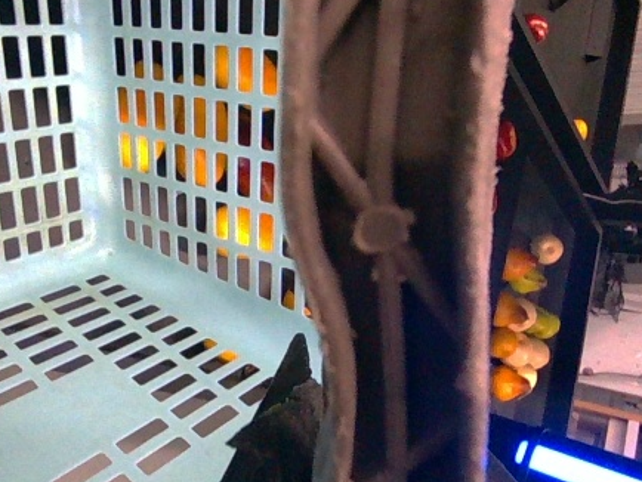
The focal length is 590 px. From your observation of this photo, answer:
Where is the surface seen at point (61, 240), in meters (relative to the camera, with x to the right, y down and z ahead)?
(-0.155, 0.000, 0.344)

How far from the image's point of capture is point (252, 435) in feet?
0.270

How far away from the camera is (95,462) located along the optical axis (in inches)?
9.58

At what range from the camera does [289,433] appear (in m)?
0.083

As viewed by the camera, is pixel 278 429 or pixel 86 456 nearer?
pixel 278 429

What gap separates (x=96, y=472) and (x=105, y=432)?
0.067 ft

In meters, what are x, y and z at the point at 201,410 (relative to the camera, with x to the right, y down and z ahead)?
(-0.055, 0.078, 0.271)

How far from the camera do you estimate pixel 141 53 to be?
12.23 inches

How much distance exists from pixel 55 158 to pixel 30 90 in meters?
0.041

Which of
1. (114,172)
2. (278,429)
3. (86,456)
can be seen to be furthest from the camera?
(114,172)

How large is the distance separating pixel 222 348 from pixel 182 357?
0.021 metres

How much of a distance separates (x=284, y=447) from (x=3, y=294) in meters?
0.294

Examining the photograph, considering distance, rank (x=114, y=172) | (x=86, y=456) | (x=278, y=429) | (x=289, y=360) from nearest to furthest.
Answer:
(x=278, y=429), (x=289, y=360), (x=86, y=456), (x=114, y=172)

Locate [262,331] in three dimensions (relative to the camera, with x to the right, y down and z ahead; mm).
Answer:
(-31, 48, 310)

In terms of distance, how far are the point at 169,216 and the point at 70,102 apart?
0.274ft

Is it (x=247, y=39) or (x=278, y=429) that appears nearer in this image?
(x=278, y=429)

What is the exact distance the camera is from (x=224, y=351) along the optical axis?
30.0cm

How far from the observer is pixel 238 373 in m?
0.290

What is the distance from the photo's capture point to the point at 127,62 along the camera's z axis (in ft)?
1.015

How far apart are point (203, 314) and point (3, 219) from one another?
12.1 cm

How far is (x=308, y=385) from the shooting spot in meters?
0.106

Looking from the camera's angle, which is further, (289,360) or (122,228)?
(122,228)

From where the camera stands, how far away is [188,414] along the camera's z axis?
0.268m
